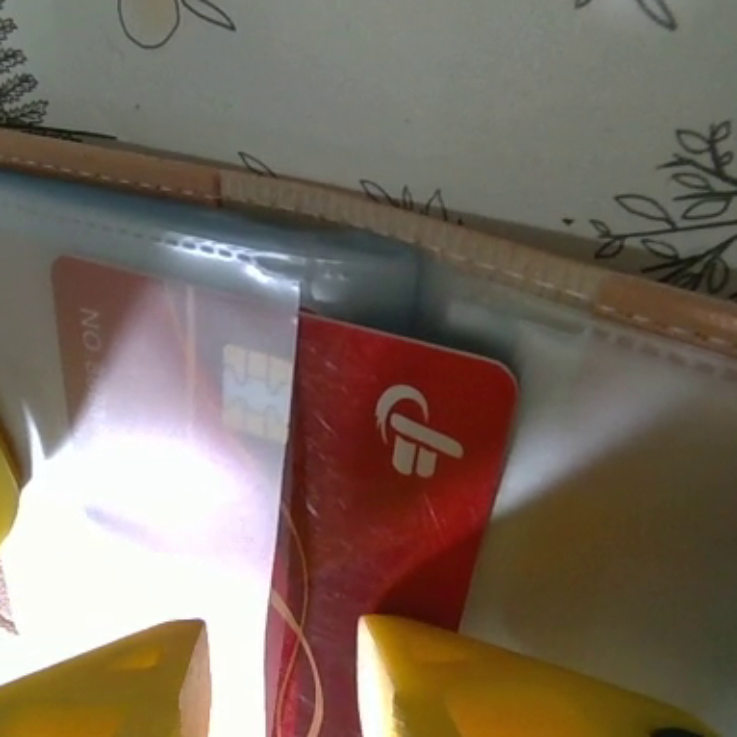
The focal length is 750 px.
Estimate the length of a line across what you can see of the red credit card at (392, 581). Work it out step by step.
Physical size ≈ 2.4 cm
Edge pixels: (276, 564), (466, 592)
Apparent size = √((466 − 276)² + (592 − 564)²) = 192 px
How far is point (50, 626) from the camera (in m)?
0.139
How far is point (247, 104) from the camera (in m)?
0.083
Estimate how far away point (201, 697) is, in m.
0.087
